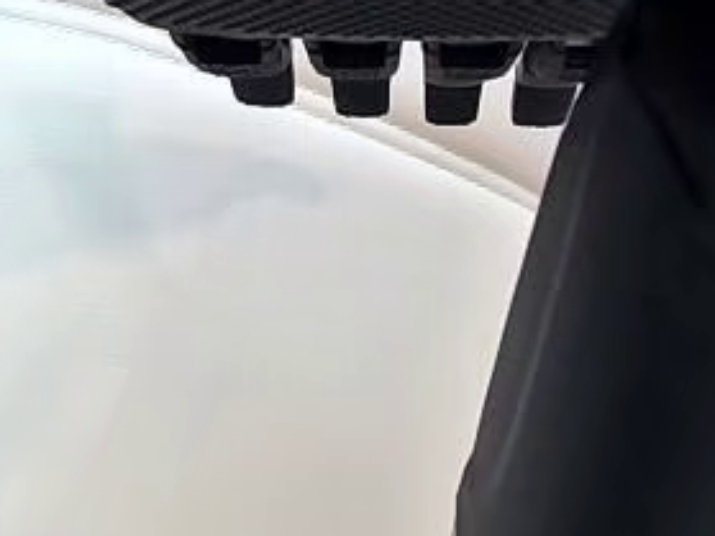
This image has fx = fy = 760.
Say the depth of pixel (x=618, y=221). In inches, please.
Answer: 2.2
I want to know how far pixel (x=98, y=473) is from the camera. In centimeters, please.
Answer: 25.3
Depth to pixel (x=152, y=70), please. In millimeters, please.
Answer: 260
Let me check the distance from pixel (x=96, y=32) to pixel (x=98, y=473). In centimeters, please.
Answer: 14.3
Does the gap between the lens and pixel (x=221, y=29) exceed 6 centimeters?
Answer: yes
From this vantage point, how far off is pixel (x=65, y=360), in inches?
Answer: 9.9
